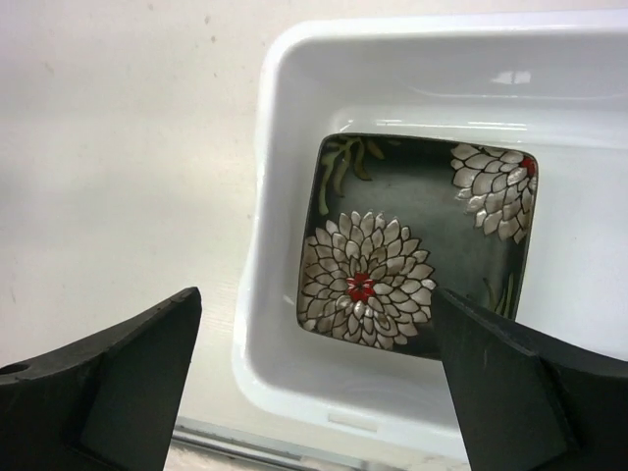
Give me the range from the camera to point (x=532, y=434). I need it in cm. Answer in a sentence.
The depth of point (x=532, y=434) is 8 cm.
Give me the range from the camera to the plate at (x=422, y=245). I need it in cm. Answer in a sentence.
The depth of the plate at (x=422, y=245) is 35 cm.
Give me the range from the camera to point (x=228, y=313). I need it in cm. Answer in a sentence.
The depth of point (x=228, y=313) is 48 cm.
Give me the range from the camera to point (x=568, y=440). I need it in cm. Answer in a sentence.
The depth of point (x=568, y=440) is 7 cm.
